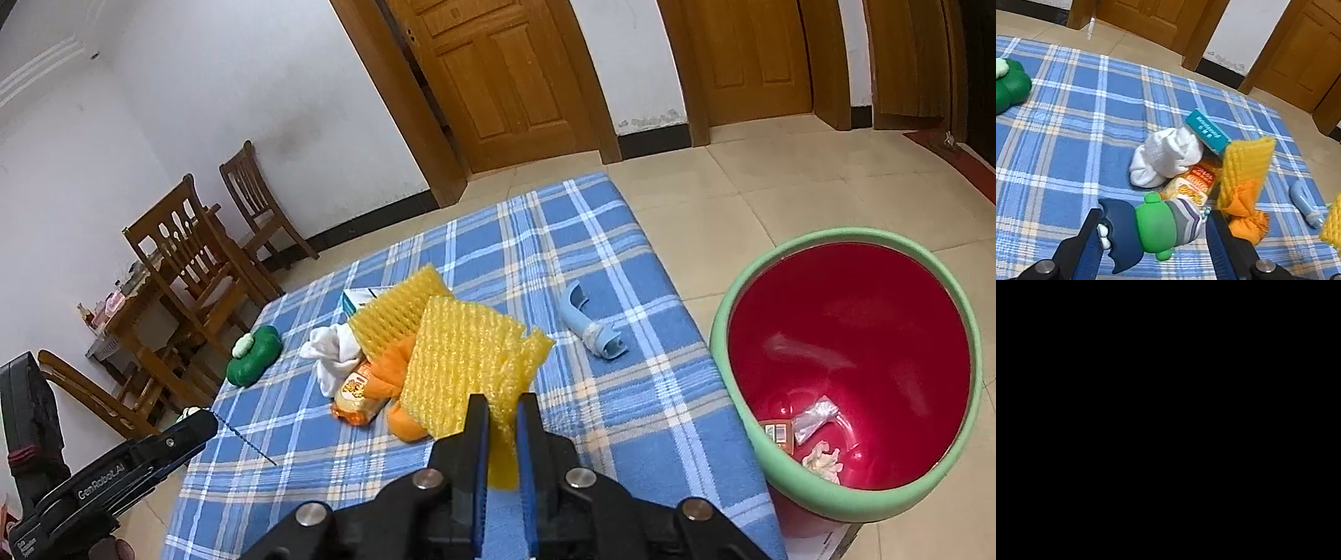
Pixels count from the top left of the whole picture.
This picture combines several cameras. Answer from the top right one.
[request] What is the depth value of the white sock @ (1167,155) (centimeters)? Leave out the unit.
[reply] 23.8
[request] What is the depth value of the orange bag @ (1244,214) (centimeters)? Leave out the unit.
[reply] 24.0
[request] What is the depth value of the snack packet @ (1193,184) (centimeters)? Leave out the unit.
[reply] 25.3
